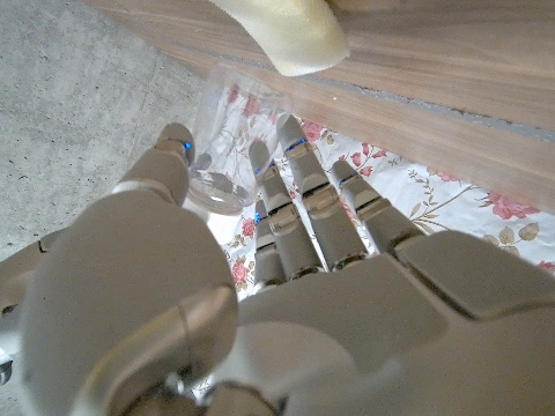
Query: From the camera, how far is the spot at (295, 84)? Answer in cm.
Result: The range from the camera to the spot at (295, 84) is 36.5 centimeters.
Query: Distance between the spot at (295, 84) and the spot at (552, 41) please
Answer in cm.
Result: A string stretched from the spot at (295, 84) to the spot at (552, 41) would measure 27.8 centimeters.
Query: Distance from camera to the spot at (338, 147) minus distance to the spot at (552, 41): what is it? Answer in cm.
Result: The additional distance from the camera to the spot at (338, 147), beyond the spot at (552, 41), is 45.2 centimeters.
